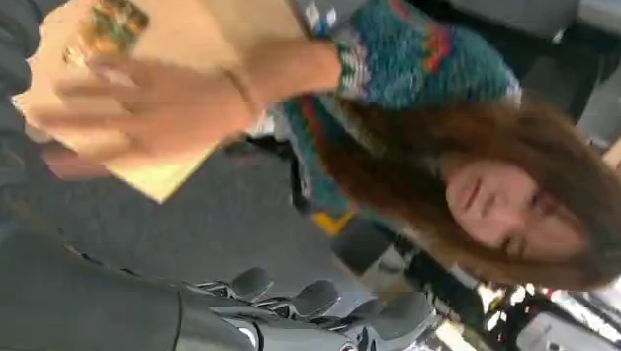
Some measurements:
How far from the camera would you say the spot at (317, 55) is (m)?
0.550 m
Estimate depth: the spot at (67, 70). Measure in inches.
17.0 in
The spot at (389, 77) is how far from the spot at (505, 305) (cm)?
134.0 cm
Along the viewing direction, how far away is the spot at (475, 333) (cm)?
163.3 cm
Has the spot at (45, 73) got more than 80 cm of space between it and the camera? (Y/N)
N
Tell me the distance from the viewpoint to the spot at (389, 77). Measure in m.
0.601 m
